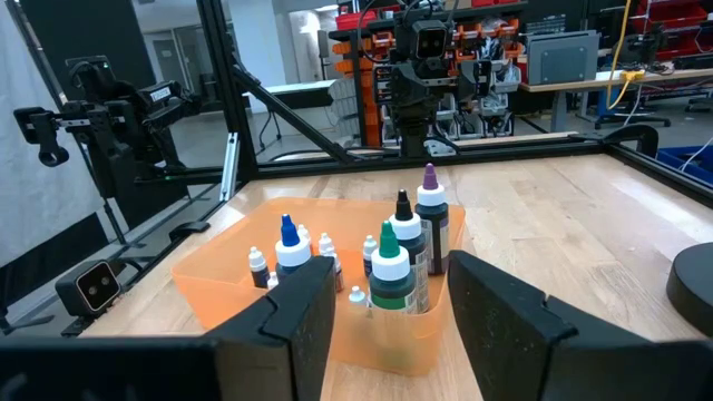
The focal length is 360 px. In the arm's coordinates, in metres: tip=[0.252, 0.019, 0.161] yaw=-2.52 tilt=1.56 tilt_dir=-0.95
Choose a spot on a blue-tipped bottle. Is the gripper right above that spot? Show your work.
Blue-tipped bottle: at (293, 252)
Spot straight below the gripper: below the picture
Offset right in the picture: about -0.072 m
Offset up in the picture: about 0.164 m
Picture right, in the arm's axes = (cos(yaw), sin(yaw)) = (cos(-2.52), sin(-2.52)) = (-0.813, -0.582)
Picture up, in the arm's axes = (-sin(yaw), cos(yaw)) = (0.582, -0.813)
Move = offset right * picture right + offset up * picture up = -0.072 * (-0.813, -0.582) + 0.164 * (0.582, -0.813) = (0.154, -0.091) m
Target = tip + move = (0.252, 0.019) + (0.154, -0.091) = (0.406, -0.072) m
Length of the move = sqrt(0.154^2 + (-0.091)^2) = 0.179 m
Lined up (within 0.02 m)? 0.179 >= 0.02, so no
